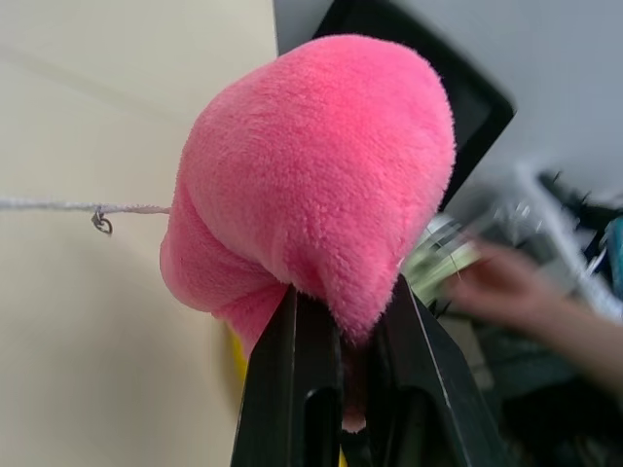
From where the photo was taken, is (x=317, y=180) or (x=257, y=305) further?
(x=257, y=305)

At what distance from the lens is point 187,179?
90 mm

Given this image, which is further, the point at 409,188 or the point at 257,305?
the point at 257,305

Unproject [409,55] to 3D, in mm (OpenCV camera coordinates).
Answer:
(21, -37, 80)

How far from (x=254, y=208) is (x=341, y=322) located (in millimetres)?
25

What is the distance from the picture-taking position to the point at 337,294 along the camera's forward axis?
0.062 m

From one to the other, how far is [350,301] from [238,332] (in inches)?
2.29

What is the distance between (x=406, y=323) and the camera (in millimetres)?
62

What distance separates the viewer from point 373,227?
62 millimetres

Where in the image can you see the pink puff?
[312,174]

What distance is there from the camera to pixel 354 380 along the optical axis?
6.6 centimetres

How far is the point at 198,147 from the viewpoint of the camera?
0.274ft

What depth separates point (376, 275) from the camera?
2.44 inches

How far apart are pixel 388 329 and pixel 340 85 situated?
4.4cm

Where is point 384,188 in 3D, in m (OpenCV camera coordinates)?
(0.013, -0.007, 0.064)

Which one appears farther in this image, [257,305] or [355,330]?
[257,305]

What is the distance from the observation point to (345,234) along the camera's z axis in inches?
2.43
